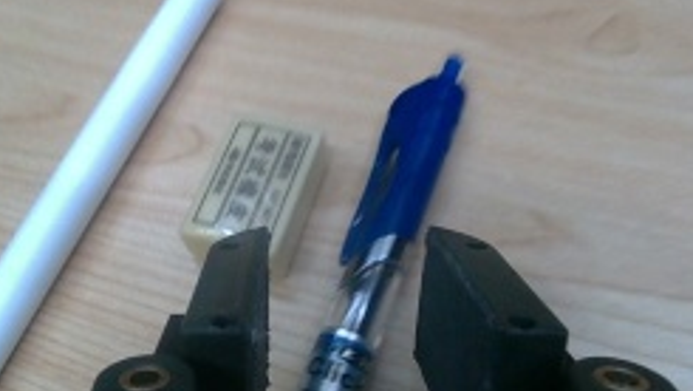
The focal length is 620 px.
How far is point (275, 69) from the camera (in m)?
0.16
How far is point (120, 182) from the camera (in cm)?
15.3
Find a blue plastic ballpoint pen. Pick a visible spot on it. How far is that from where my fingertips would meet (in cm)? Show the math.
Where the fingertips would meet: at (333, 290), depth ≈ 11.2 cm
Blue plastic ballpoint pen: at (425, 109), depth ≈ 13.9 cm
Ahead = object depth - fingertip depth = 13.9 - 11.2 = 2.7 cm
Right of the fingertips ≈ 2.3 cm
Down from the fingertips ≈ -3.9 cm
Total distance = sqrt(ahead^2 + right^2 + down^2) = sqrt(2.7^2 + 2.3^2 + (-3.9)^2) = 5.3 cm
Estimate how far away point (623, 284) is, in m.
0.12
